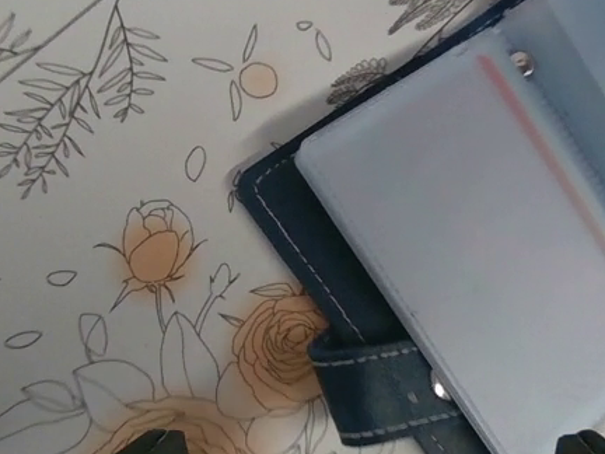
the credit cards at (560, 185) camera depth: 15cm
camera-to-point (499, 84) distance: 15cm
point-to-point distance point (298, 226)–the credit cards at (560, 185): 7cm
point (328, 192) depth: 14cm
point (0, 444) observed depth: 14cm
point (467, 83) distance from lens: 15cm
